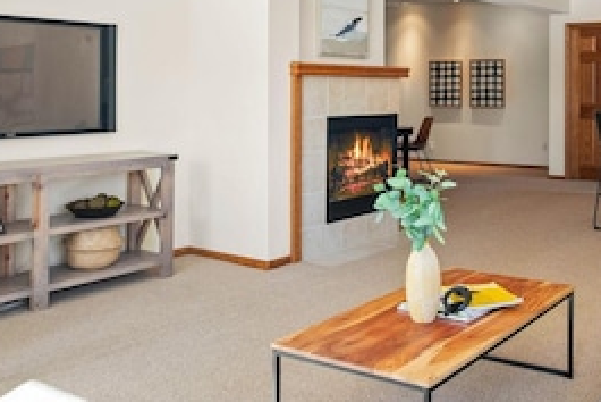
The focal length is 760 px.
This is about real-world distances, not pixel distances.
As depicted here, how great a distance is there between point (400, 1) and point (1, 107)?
761 cm

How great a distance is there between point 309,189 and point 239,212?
49 cm

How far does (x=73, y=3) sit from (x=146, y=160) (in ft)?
3.44

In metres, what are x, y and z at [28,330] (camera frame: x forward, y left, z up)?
(4.00, 1.27, -0.59)

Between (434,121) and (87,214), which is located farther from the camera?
(434,121)

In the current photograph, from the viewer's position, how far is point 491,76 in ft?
34.6

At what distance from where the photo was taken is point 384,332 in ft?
8.08

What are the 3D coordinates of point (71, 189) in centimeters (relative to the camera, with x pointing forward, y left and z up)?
(482, 134, 9)

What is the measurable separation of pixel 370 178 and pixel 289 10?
148 centimetres

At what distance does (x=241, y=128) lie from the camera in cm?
505

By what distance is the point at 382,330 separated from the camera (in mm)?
2486

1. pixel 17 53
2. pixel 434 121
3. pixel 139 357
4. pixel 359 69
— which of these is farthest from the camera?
pixel 434 121

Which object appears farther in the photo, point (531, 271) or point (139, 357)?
point (531, 271)

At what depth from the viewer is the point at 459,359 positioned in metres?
2.19

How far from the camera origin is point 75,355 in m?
3.59

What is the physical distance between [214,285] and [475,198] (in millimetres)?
3926

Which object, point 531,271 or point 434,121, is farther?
point 434,121

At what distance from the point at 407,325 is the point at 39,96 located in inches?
116

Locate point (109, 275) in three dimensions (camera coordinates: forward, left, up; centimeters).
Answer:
(465, 106, -40)

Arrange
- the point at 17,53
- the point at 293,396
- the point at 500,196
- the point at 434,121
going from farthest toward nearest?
the point at 434,121
the point at 500,196
the point at 17,53
the point at 293,396

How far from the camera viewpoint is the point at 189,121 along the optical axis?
535cm

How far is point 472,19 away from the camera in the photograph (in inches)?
417

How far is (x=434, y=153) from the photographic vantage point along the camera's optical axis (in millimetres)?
11406
